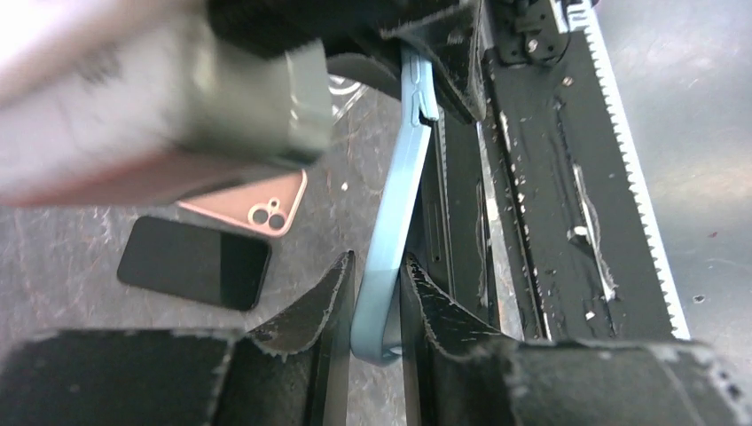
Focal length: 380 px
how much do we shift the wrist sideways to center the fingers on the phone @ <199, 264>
Left 17.7cm.
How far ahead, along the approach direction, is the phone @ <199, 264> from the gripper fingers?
About 12.2cm.
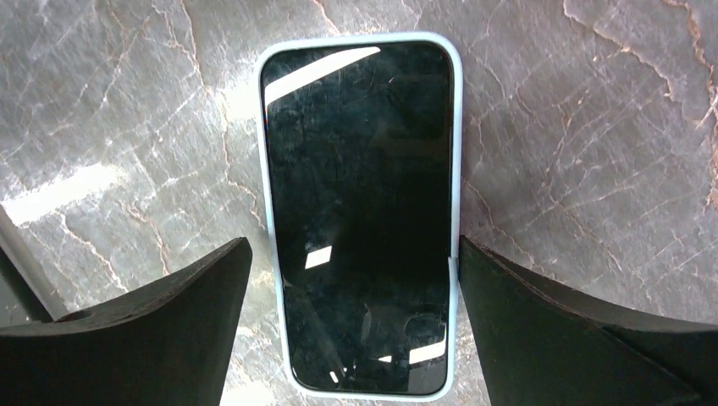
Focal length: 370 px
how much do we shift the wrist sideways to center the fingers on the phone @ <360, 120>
Right 0.3cm.
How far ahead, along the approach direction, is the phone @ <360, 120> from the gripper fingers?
About 3.1cm.
